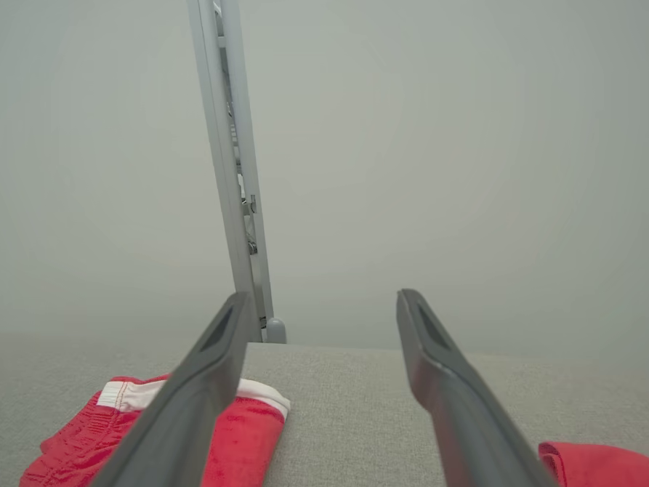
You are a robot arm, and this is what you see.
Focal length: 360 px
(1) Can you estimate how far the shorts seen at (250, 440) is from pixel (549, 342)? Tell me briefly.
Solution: Approximately 61 centimetres.
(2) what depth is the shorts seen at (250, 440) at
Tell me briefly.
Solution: Looks like 25 centimetres.
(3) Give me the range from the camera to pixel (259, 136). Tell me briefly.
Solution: 65 centimetres or so.
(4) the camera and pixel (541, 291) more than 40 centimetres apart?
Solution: yes
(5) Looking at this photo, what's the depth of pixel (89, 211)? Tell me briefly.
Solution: Roughly 75 centimetres.
